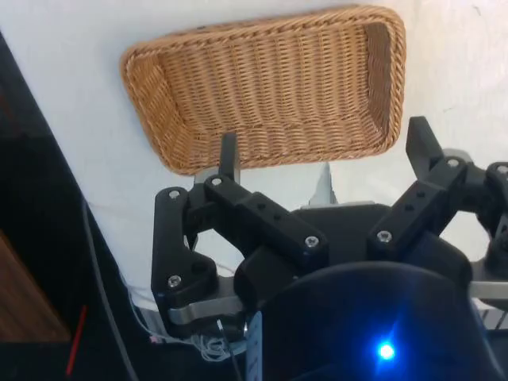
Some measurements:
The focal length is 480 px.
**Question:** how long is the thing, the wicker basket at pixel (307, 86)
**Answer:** 296 mm

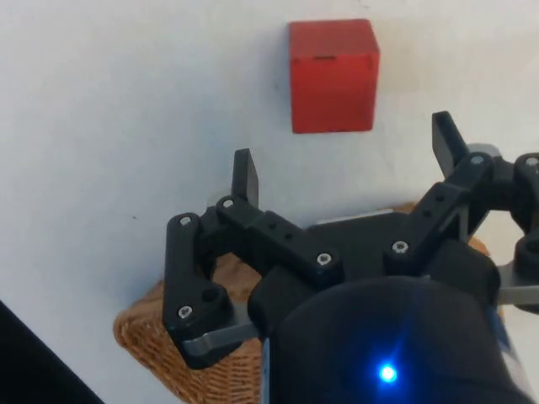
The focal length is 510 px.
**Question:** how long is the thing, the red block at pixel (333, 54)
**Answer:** 66 mm

